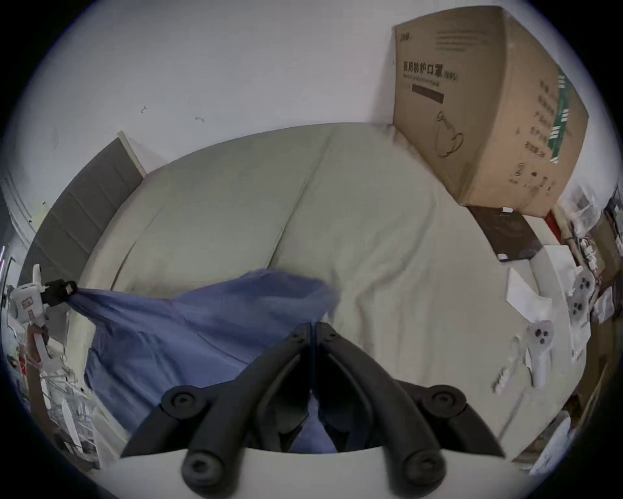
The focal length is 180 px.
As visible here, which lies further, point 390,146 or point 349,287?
point 390,146

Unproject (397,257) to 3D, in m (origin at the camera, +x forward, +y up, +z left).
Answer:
(0.281, -0.012, -0.141)

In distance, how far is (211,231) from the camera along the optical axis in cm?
36.7

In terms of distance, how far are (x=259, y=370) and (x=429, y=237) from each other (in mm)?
341

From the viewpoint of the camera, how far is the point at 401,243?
29.5 cm

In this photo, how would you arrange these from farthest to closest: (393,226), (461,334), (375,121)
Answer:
(375,121) > (393,226) > (461,334)

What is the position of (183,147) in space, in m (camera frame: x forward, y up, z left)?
(0.759, 0.569, 0.714)

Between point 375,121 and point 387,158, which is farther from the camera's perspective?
point 375,121

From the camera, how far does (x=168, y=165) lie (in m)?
0.765

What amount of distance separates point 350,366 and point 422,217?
35.2 cm

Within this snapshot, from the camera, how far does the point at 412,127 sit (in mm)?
515

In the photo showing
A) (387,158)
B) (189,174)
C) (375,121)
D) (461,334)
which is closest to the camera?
(461,334)

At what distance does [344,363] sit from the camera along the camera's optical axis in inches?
2.60

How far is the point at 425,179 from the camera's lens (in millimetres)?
401

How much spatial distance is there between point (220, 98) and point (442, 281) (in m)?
1.021

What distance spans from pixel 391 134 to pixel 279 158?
44.9 centimetres

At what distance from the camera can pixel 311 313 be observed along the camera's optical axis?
0.779 feet

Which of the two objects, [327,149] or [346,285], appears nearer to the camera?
[346,285]

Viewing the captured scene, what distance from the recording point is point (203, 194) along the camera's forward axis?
468 mm

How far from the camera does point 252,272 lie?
0.287m

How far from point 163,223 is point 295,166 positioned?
42.3cm

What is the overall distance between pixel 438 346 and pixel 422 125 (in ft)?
2.039

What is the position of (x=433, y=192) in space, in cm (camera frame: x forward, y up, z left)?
(37.0, 13.9, -29.4)
